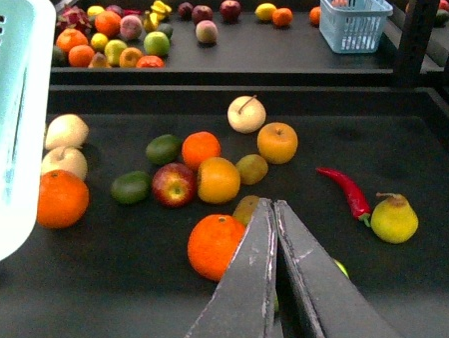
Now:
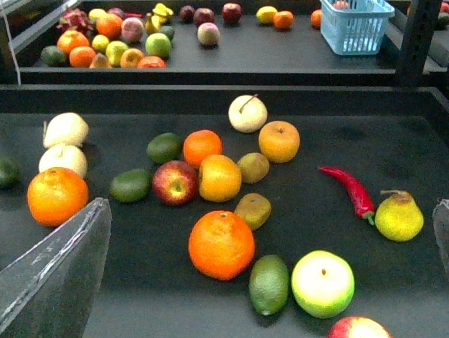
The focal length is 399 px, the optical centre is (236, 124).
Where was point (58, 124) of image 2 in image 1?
[59, 126]
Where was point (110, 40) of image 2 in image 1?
[109, 38]
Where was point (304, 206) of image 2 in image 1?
[302, 208]
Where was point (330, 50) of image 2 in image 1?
[329, 48]
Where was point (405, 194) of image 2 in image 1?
[400, 197]
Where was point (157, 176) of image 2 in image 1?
[156, 179]
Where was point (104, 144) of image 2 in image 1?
[104, 145]
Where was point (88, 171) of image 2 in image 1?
[88, 173]
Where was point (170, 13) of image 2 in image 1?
[168, 10]
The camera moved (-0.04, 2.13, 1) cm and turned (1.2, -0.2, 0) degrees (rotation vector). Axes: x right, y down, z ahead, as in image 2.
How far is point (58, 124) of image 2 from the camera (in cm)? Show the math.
In image 1: (59, 126)
Lens distortion: small
Corrected for the turn = (59, 126) rotated by (-1.2, 0.2, 0) degrees = (61, 134)
Disparity in y = 134 - 124 = 10 px
Pixels from centre = 134 - 124 = 10 px
Depth = (focal length * move down - pixels from centre * move ahead) / disparity = (399 * 2.13 - 10 * 1) / 10 = (849.87 - 10) / 10 = 839.87 / 10 = 84.0 cm
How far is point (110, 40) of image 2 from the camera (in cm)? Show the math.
In image 1: (109, 38)
Lens distortion: small
Corrected for the turn = (109, 38) rotated by (-1.2, 0.2, 0) degrees = (111, 47)
Disparity in y = 47 - 40 = 7 px, too small to triangulate
Depth: about 145.0 cm
